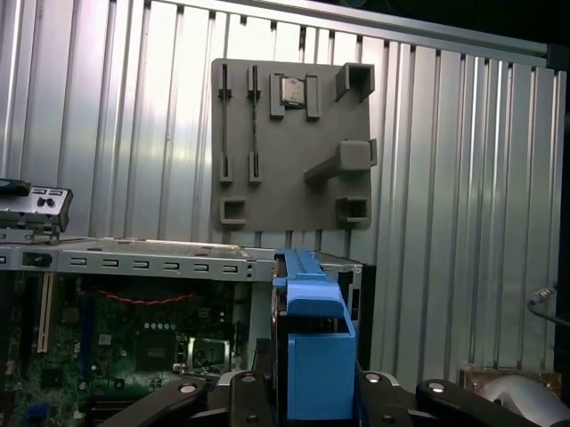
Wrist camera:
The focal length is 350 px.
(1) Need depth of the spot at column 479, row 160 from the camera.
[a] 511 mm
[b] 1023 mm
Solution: a
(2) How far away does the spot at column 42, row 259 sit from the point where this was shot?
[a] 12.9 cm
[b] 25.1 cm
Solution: b
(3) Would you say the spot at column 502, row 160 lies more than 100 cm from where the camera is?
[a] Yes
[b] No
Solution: b
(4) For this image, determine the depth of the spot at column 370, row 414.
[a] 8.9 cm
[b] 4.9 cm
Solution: a
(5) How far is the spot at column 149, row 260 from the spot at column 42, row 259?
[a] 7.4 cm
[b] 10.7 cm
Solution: a
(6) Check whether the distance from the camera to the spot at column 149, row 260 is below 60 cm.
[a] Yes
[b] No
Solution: a
